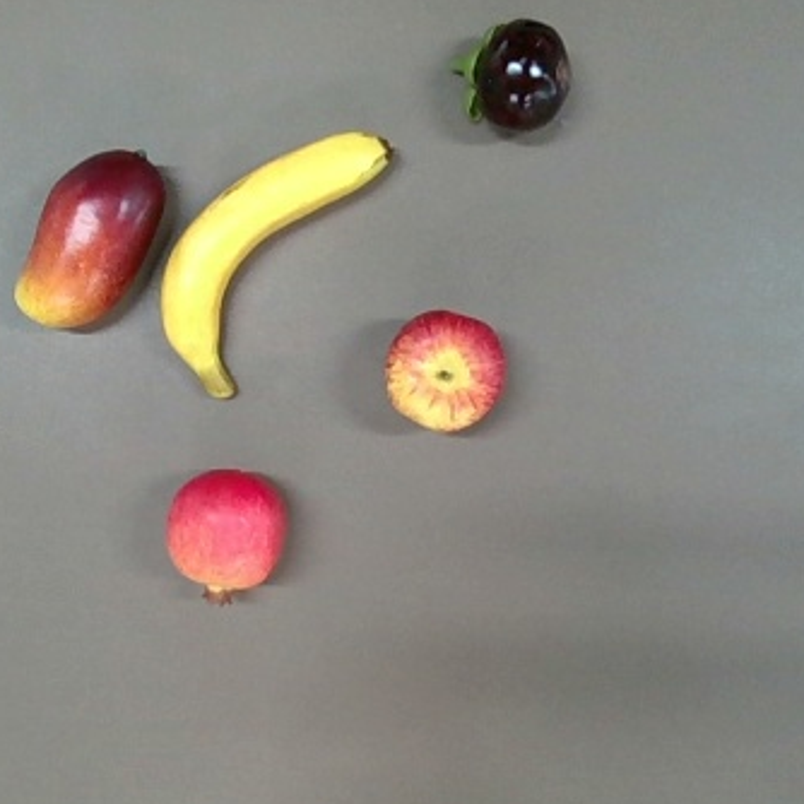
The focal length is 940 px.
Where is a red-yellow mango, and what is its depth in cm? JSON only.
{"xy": [92, 239], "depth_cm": 56.3}
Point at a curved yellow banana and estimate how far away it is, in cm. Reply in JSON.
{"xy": [246, 239], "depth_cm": 58.0}
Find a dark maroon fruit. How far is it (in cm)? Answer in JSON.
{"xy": [523, 75], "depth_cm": 54.2}
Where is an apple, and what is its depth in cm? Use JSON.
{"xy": [446, 374], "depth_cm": 55.9}
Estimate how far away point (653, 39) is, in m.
0.58
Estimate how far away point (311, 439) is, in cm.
63.3
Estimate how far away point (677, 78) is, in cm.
58.4
